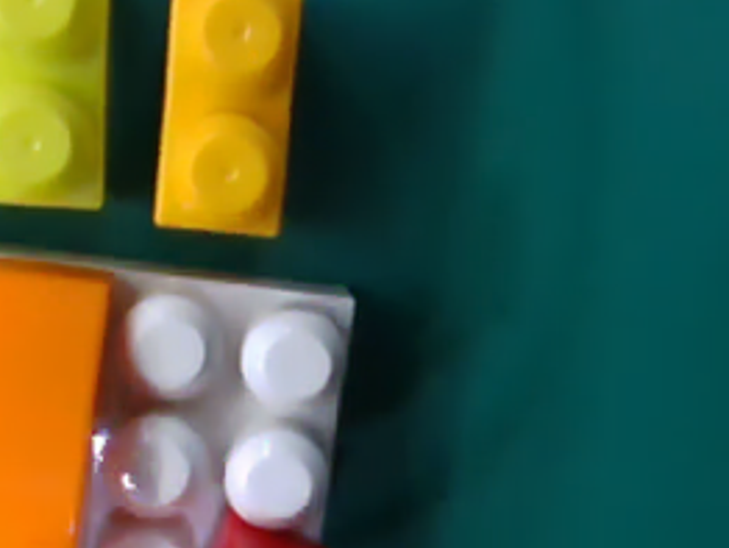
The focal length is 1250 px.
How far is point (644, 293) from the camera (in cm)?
37.2
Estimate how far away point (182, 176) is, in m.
0.30
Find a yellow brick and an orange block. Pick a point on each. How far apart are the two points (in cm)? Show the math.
Yellow brick: pixel (232, 15), depth ≈ 28.8 cm
Orange block: pixel (34, 337), depth ≈ 30.3 cm
Difference across the image ≈ 8.8 cm
Depth difference = 30.3 - 28.8 = 1.5 cm
Distance = √(difference across the image² + depth difference²) = √(8.8² + 1.5²) = 8.9 cm
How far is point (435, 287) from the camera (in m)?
0.36
